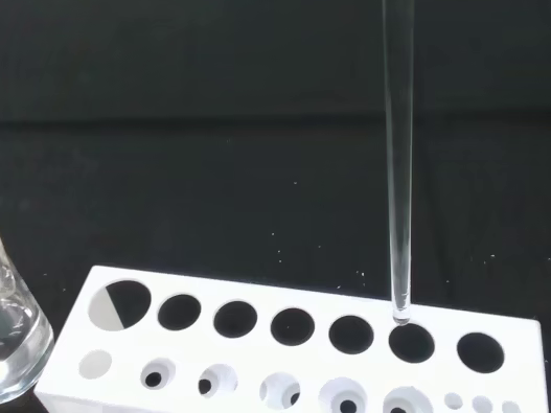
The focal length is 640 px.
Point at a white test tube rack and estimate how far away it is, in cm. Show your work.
Pixel: (281, 340)
Edge pixels: (59, 339), (541, 339)
Size in the image = 541 − 59 = 482 px
Real size ≈ 22.9 cm
Distance from the camera = focal length × real size / size in the image = 640 × 22.9 / 482 = 30.4 cm
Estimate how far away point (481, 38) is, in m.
0.63
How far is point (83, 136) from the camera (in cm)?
54.3
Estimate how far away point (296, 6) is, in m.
0.67
